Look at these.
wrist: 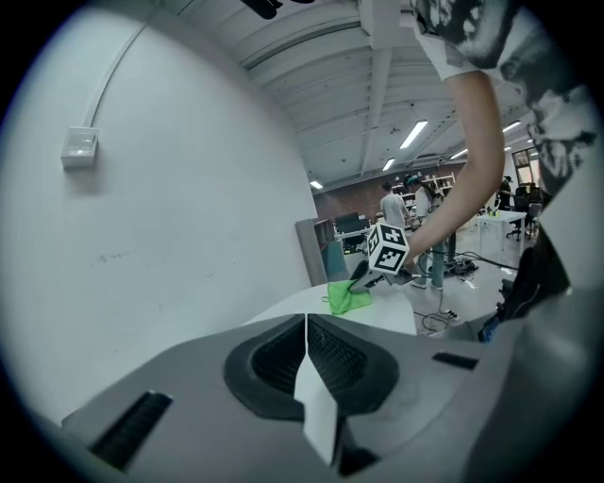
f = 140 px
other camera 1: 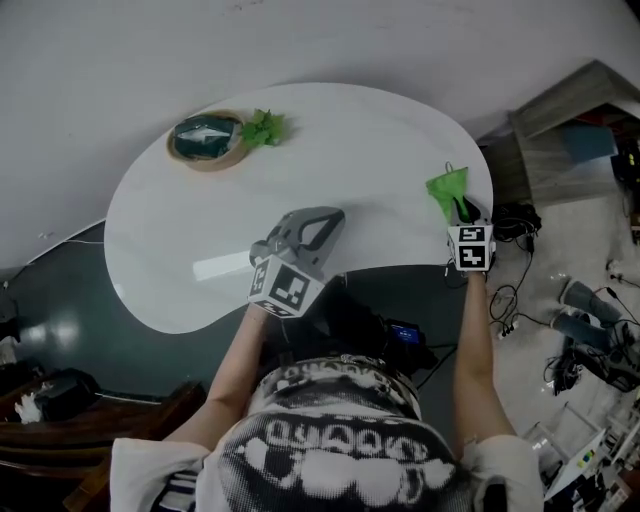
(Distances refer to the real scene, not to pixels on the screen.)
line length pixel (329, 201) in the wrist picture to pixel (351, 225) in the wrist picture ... 61 inches
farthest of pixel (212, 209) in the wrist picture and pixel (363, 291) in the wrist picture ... Pixel (212, 209) in the wrist picture
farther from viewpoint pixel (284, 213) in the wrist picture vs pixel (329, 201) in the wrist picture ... Pixel (329, 201) in the wrist picture
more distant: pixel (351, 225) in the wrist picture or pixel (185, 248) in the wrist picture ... Pixel (351, 225) in the wrist picture
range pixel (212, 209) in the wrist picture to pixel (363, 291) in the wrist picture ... 23 inches
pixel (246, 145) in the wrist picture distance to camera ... 28 inches
